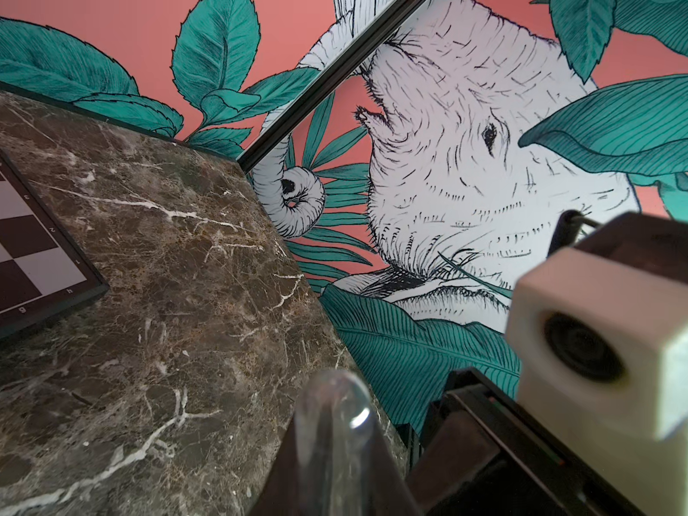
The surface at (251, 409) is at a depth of 0.35 m.
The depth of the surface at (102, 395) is 0.23 m.
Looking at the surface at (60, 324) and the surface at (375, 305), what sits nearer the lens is the surface at (60, 324).
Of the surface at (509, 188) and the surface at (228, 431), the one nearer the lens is the surface at (228, 431).
